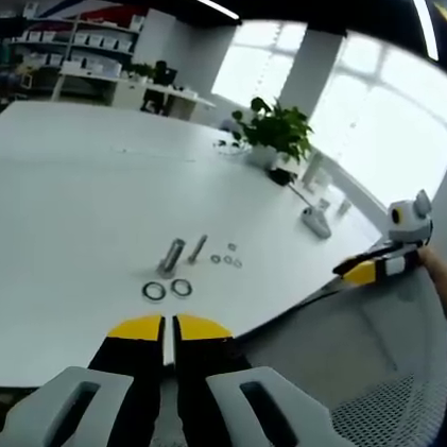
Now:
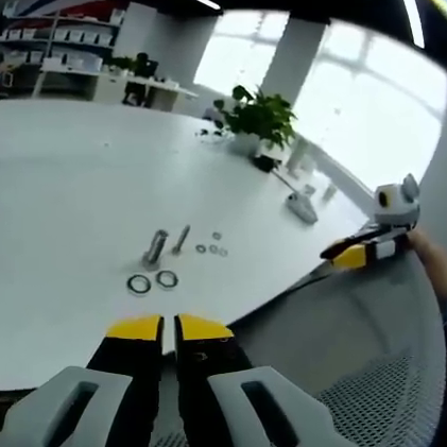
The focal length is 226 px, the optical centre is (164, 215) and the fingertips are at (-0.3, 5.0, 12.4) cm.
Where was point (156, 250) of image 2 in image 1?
[172, 258]
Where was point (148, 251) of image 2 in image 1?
[164, 259]
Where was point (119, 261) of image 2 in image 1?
[134, 268]
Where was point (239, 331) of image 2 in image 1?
[247, 343]
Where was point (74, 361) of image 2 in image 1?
[77, 363]
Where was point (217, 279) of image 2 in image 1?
[230, 290]
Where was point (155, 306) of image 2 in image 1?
[165, 311]
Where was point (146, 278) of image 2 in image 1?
[161, 286]
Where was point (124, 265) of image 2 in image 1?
[140, 272]
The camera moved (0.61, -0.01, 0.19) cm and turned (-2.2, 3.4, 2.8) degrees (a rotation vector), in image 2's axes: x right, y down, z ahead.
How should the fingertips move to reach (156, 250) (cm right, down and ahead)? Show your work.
Same point in image 1: (172, 258)
Lens distortion: small
Corrected for the turn = (172, 258) rotated by (2.2, -3.4, -2.8) degrees = (160, 249)
Parallax in x = 160 − 156 = 4 px, too small to triangulate
Depth ≈ 33.0 cm
Right of the camera = (x − centre x) × depth ÷ focal length = (156 − 164) × 33.0 ÷ 226 = -1.2 cm
Down from the camera = (y − centre y) × depth ÷ focal length = (250 − 215) × 33.0 ÷ 226 = 5.1 cm
Offset = (right, down, depth) − fingertips = (-1.2, 5.1, 33.0) − (-0.3, 5.0, 12.4) = (-0.9, 0.1, 20.6) cm
If I closed now, would that point be between the fingertips? no
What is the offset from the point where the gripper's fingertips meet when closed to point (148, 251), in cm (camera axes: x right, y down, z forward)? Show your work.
Same point in image 1: (164, 259)
Lens distortion: small
Corrected for the turn = (164, 259) rotated by (2.2, -3.4, -2.8) degrees = (153, 250)
Parallax in x = 153 − 148 = 5 px, too small to triangulate
Depth ≈ 34.2 cm
Right of the camera = (x − centre x) × depth ÷ focal length = (148 − 164) × 34.2 ÷ 226 = -2.4 cm
Down from the camera = (y − centre y) × depth ÷ focal length = (251 − 215) × 34.2 ÷ 226 = 5.4 cm
Offset = (right, down, depth) − fingertips = (-2.4, 5.4, 34.2) − (-0.3, 5.0, 12.4) = (-2.1, 0.4, 21.8) cm
If I closed now, would that point be between the fingertips? no
